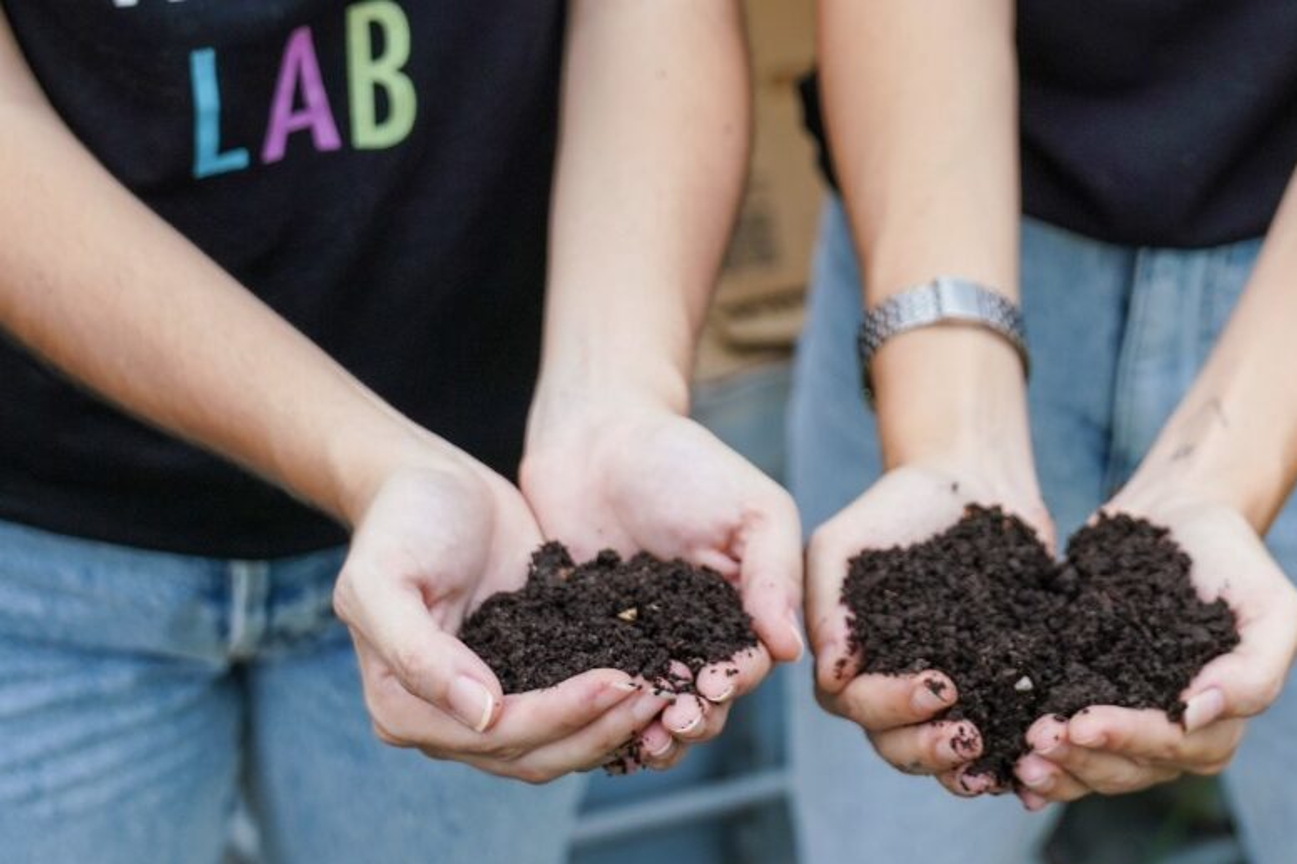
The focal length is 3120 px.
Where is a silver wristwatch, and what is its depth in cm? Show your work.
Position in the image: (940, 313)
Opposite edges: (861, 323), (1018, 311)
Size in the image = √((1018 - 861)² + (323 - 311)²) = 157 px
Actual size ≈ 6.0 cm
Distance from the camera = focal length · actual size / size in the image = 3120 · 6.0 / 157 = 119.2 cm
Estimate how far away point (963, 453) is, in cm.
119.3
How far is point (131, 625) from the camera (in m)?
1.137
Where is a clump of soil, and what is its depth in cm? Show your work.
Position in the image: (1035, 620)
Opposite edges: (854, 615), (1232, 630)
Size in the image = √((1232 - 854)² + (630 - 615)²) = 378 px
Actual size ≈ 13.9 cm
Distance from the camera = focal length · actual size / size in the image = 3120 · 13.9 / 378 = 114.7 cm
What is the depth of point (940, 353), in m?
1.188
